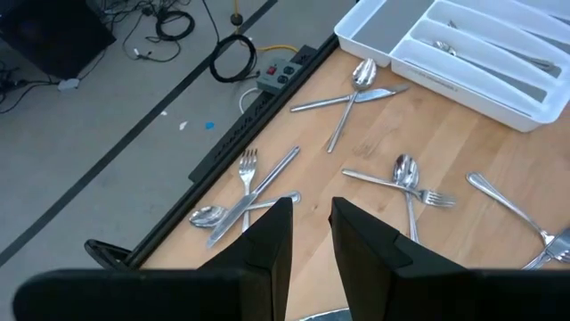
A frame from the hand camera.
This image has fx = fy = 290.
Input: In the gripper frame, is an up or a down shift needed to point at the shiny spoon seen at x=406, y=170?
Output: down
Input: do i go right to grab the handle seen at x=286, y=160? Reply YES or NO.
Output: NO
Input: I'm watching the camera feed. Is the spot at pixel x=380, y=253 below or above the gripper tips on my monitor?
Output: below
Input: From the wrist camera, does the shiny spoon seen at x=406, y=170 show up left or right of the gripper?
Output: right
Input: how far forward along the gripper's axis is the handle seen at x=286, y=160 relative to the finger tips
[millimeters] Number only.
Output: 379
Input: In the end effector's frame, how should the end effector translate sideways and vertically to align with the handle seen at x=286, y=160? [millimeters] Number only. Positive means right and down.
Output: [-13, 113]
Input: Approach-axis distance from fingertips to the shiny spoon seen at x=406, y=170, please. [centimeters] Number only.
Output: 31.9
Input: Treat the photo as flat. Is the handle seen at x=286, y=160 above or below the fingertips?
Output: above
